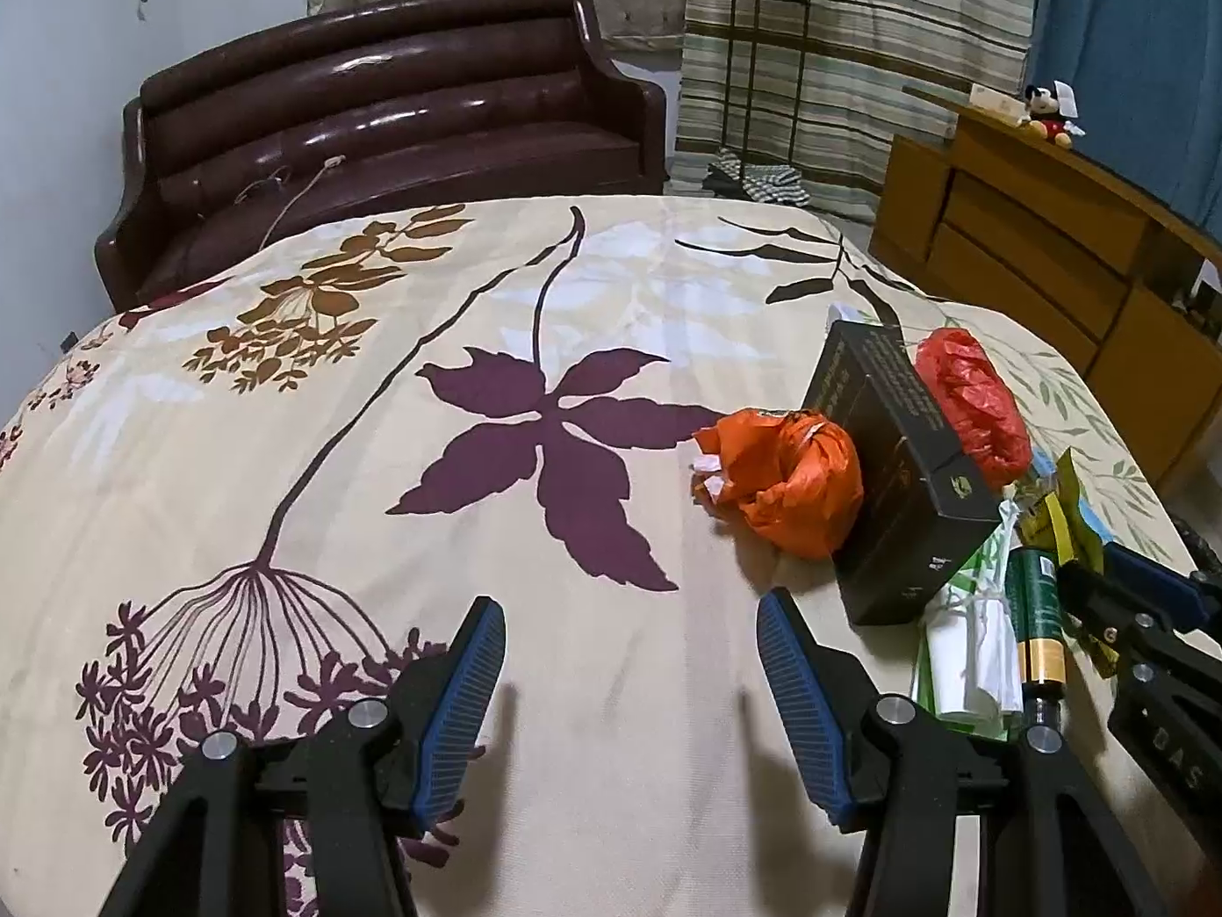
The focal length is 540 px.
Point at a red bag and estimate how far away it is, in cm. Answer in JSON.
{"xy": [974, 400], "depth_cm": 17.2}
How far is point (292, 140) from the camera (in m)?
1.325
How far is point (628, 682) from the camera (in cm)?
13.9
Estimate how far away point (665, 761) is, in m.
0.124
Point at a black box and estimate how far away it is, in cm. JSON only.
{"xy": [930, 506], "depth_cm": 11.8}
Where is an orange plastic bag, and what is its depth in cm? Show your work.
Location: (789, 471)
Opposite edges: (714, 427), (855, 515)
Apparent span = sqrt((855 - 714)**2 + (515 - 427)**2) = 166 px
Real span ~ 5.0 cm
Distance from the camera = focal length * real span / apparent span = 540 * 5.0 / 166 = 16.3 cm
